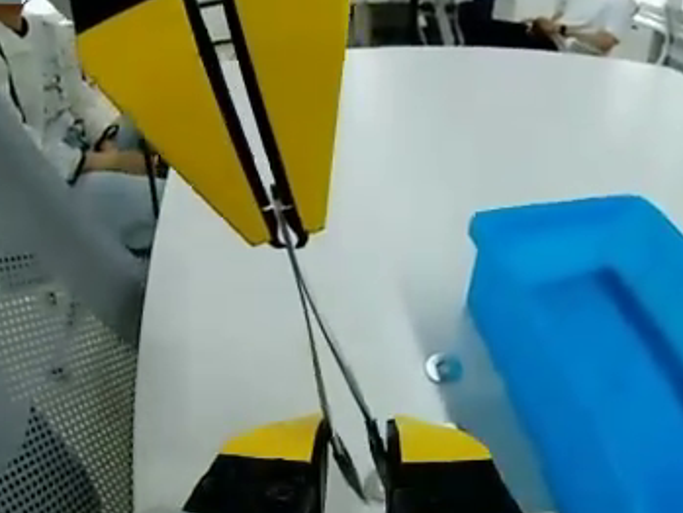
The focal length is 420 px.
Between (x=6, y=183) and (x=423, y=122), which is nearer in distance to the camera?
(x=6, y=183)

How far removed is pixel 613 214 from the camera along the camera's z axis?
7.71 inches

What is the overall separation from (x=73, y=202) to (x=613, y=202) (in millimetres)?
300

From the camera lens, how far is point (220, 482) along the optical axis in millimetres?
69

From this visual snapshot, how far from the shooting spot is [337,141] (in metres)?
0.358

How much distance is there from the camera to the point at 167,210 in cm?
28.3

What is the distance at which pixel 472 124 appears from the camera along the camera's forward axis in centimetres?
39.0

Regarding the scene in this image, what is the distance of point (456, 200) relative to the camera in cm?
28.7

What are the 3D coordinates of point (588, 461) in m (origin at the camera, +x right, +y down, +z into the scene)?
(0.081, 0.071, 0.109)

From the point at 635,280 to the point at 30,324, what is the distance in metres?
0.326

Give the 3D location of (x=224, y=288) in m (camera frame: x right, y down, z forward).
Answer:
(-0.065, 0.019, 0.225)

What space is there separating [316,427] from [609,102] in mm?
602

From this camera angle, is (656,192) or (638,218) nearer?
(638,218)

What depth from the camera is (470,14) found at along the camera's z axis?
6.415ft

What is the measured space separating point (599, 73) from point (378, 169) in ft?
1.920

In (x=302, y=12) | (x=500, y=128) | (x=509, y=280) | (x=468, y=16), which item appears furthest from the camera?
(x=468, y=16)

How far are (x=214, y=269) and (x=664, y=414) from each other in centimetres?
25.7

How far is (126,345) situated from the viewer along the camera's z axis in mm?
206

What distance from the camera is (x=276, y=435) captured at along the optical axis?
90 mm

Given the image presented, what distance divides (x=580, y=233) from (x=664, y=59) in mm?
2923

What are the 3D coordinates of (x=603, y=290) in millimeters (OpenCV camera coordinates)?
(153, 24, 209)

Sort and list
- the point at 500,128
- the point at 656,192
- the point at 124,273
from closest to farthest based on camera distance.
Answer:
the point at 124,273, the point at 656,192, the point at 500,128

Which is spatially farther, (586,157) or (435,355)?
(586,157)
